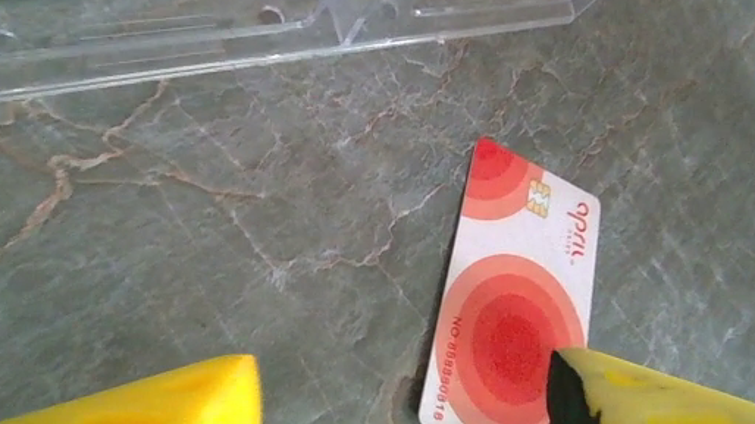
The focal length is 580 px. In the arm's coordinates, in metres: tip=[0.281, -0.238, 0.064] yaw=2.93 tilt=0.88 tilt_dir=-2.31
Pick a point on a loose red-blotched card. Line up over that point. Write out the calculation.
Loose red-blotched card: pixel (519, 314)
Going straight down, the gripper lands at: (290, 366)
Gap right in the picture ≈ 0.069 m
Gap up in the picture ≈ 0.013 m
Picture right, in the arm's axes = (cos(yaw), sin(yaw)) = (cos(2.93), sin(2.93)) = (-0.978, 0.210)
Picture up, in the arm's axes = (-sin(yaw), cos(yaw)) = (-0.210, -0.978)
Move = gap right * picture right + gap up * picture up = 0.069 * (-0.978, 0.210) + 0.013 * (-0.210, -0.978) = (-0.070, 0.002) m
New position = tip + move = (0.281, -0.238) + (-0.070, 0.002) = (0.211, -0.236) m
Length of the move = sqrt((-0.070)^2 + 0.002^2) = 0.070 m
Lined up before the move (within 0.02 m)? 0.070 >= 0.02, so no
